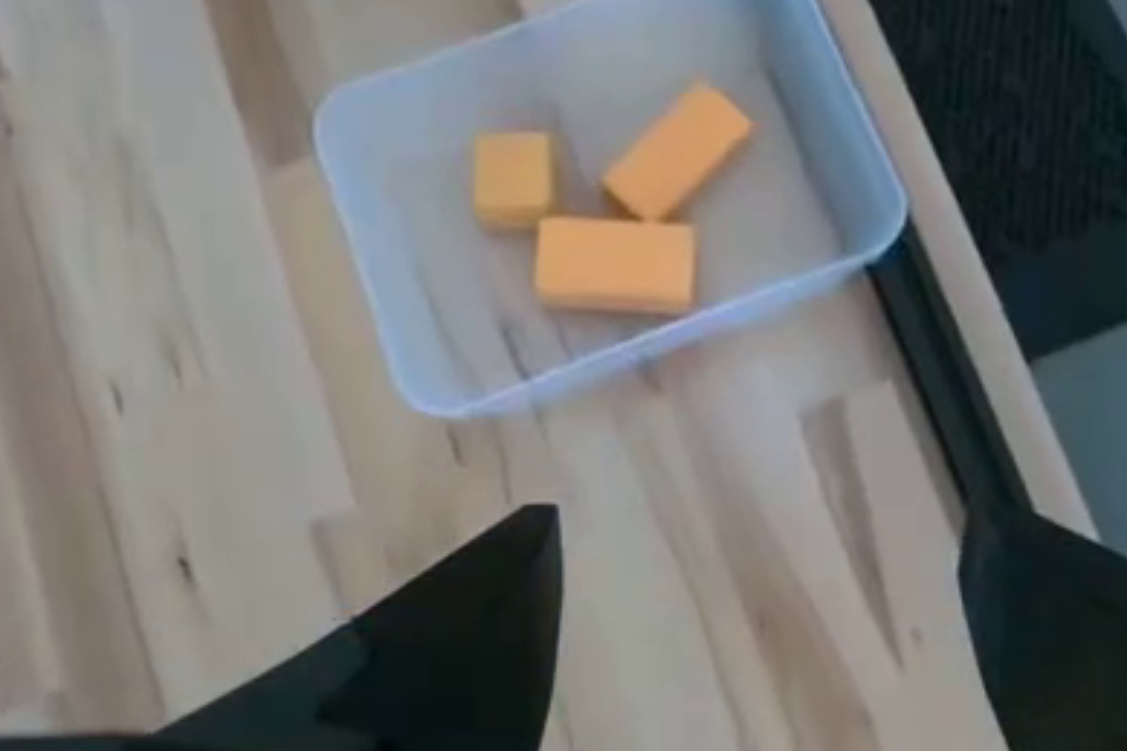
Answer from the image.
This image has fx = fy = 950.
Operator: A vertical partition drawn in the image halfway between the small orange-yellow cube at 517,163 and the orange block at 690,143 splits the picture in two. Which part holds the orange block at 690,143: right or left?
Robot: right
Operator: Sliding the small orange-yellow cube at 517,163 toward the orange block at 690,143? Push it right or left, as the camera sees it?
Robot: right
